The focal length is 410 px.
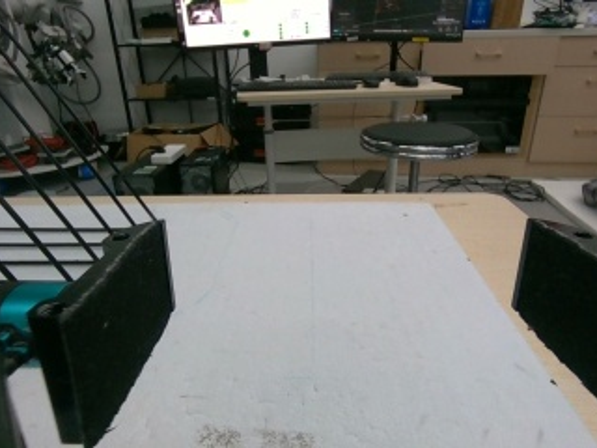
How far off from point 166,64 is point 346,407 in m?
3.390

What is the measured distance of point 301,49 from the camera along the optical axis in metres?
2.863

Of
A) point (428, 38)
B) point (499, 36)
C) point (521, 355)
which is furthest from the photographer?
point (499, 36)

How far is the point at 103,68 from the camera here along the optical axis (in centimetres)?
312.8

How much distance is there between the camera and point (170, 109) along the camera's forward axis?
3188 mm

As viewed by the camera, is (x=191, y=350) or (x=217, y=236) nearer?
(x=191, y=350)

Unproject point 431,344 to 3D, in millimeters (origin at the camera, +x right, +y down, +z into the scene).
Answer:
(77, 70, 233)

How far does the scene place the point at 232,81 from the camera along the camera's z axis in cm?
308.9

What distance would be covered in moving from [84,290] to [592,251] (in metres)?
0.093

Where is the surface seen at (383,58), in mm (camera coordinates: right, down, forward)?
(488, -950, 2325)

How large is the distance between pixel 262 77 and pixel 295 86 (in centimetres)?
28.5

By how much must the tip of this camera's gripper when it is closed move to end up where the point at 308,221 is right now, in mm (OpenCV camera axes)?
(1, -11, 286)

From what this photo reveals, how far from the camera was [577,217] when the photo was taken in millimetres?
1836

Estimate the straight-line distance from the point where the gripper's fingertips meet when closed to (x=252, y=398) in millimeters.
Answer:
122

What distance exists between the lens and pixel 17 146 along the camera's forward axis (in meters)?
2.571

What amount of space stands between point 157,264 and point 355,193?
2.144 m

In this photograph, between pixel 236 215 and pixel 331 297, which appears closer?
pixel 331 297

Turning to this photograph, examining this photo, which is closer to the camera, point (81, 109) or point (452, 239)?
point (452, 239)

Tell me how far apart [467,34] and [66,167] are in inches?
98.69

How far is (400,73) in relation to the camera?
169.7 centimetres

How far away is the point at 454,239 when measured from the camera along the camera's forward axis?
0.356 m

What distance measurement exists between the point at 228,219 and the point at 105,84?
330.1cm

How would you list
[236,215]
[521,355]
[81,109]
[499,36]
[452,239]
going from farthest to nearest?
[81,109]
[499,36]
[236,215]
[452,239]
[521,355]

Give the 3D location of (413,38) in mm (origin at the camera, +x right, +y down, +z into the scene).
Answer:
(469, -759, 1648)

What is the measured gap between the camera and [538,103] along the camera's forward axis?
7.473ft

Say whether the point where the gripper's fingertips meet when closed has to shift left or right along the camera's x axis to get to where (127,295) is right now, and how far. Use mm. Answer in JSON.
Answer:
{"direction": "left", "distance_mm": 43}

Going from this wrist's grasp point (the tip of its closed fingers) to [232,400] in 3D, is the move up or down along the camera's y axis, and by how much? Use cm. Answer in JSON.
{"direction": "down", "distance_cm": 7.9}
